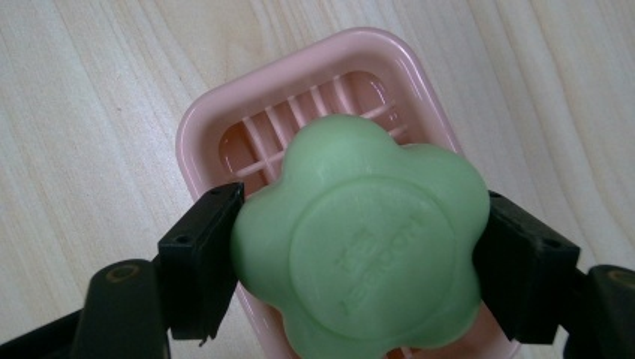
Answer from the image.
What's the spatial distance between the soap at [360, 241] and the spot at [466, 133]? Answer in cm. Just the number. 9.4
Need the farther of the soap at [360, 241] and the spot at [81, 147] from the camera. spot at [81, 147]
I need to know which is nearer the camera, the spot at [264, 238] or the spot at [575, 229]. spot at [264, 238]
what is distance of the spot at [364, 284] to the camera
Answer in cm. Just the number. 6.8
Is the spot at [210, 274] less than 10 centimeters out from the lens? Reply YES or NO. YES
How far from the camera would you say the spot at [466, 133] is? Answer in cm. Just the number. 13.6
